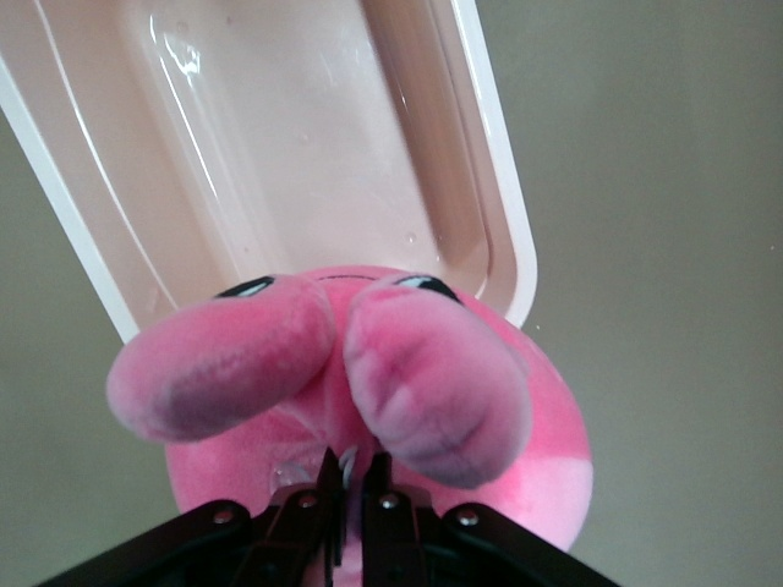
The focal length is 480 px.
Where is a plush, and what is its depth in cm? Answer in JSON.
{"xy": [360, 361], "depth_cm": 12.0}
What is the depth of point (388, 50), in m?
0.36
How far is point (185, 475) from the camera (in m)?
0.14
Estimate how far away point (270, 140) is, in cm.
37.6
